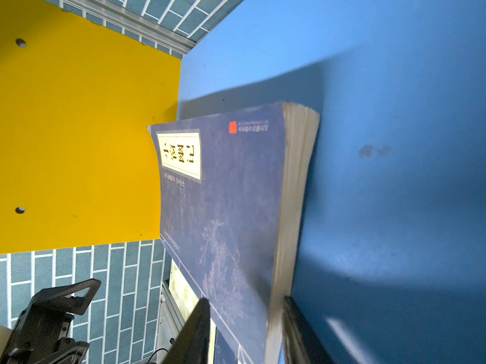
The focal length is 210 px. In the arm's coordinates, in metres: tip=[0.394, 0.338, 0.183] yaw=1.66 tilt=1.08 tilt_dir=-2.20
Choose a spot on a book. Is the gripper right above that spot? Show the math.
Book: at (234, 160)
Going straight down, the gripper lands at: (252, 303)
Gap right in the picture ≈ -0.005 m
Gap up in the picture ≈ 0.067 m
Picture right, in the arm's axes = (cos(yaw), sin(yaw)) = (cos(1.66), sin(1.66)) = (-0.089, 0.996)
Picture up, in the arm's axes = (-sin(yaw), cos(yaw)) = (-0.996, -0.089)
Move = gap right · picture right + gap up · picture up = -0.005 · (-0.089, 0.996) + 0.067 · (-0.996, -0.089) = (-0.066, -0.011) m
Goal = tip + move = (0.394, 0.338) + (-0.066, -0.011) = (0.328, 0.327) m
Distance to move = √((-0.066)² + (-0.011)²) = 0.067 m
Lined up (within 0.02 m)? 0.067 ≥ 0.02, so no
